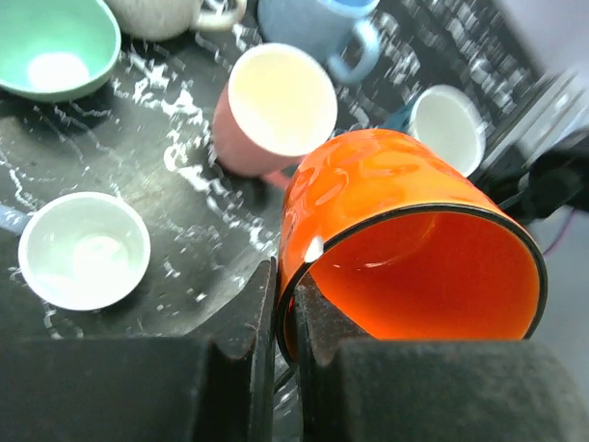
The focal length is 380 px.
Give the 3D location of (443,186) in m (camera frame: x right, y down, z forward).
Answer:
(0.044, -0.010, 0.112)

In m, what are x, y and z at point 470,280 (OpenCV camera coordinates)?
(0.071, 0.024, 0.151)

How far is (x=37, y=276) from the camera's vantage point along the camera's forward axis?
0.678ft

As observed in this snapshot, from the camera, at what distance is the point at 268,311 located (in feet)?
0.313

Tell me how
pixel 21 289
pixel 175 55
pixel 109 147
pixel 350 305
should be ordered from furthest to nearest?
pixel 175 55 → pixel 109 147 → pixel 21 289 → pixel 350 305

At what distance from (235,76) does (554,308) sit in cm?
51.1

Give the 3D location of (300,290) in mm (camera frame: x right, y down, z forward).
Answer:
(2, 20, 110)

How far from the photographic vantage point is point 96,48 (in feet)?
0.949

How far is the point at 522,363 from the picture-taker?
33 millimetres

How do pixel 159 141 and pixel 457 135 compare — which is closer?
pixel 159 141

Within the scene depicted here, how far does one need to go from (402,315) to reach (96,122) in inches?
11.14

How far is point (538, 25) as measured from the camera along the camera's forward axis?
56.8 cm

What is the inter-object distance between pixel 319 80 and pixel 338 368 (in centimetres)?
27.8

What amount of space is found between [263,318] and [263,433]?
0.082 feet

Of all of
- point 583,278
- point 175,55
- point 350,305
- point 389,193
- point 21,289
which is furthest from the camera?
point 583,278

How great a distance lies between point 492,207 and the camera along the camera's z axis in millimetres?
107

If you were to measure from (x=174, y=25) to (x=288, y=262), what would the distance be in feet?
0.901

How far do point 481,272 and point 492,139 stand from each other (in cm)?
42.6

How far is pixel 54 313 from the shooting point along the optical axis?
0.278m

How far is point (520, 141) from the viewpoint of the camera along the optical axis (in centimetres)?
52.5

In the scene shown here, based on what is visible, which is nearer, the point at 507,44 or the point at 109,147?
the point at 109,147

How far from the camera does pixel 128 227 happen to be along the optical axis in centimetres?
24.3
